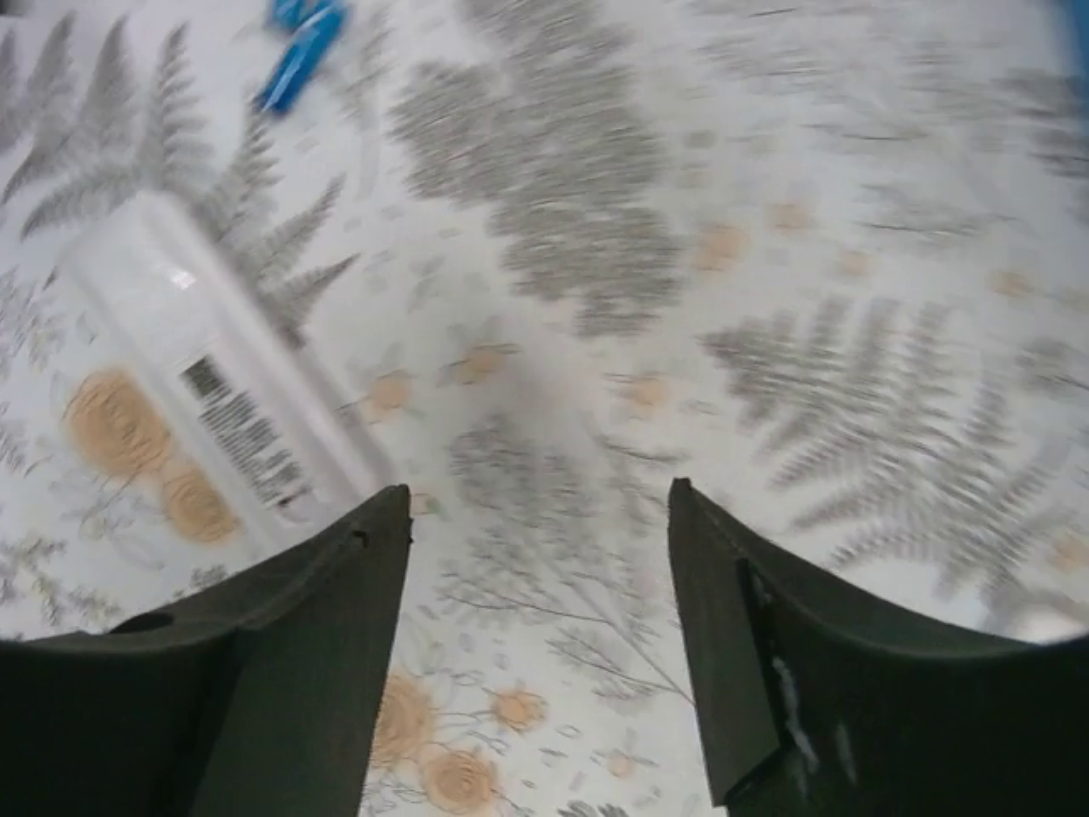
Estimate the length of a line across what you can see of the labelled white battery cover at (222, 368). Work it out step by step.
True size ≈ 4.8 cm
Opposite edges: (161, 415), (275, 328)
Size in pixels = √((275 - 161)² + (415 - 328)²) = 143 px
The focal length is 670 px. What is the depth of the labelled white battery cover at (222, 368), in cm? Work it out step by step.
Distance from the camera = focal length × true size / size in pixels = 670 × 4.8 / 143 = 22.5 cm
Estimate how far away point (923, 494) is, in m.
0.254
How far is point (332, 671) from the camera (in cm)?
9.7
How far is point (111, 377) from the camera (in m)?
0.240
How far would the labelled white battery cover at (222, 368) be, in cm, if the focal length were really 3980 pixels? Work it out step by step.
Distance from the camera = focal length × true size / size in pixels = 3980 × 4.8 / 143 = 133.6 cm
